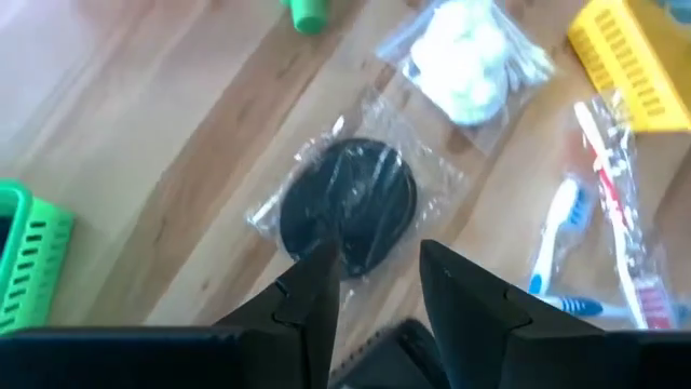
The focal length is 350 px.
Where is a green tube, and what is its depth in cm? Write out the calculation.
Position in the image: (308, 22)
Edges: (293, 17), (327, 17)
Span in pixels = 327 - 293 = 34 px
Actual span: about 2.2 cm
Depth = focal length * actual span / span in pixels = 350 * 2.2 / 34 = 22.6 cm
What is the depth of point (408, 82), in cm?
24.4
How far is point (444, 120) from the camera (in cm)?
24.4
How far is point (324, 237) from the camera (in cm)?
22.2
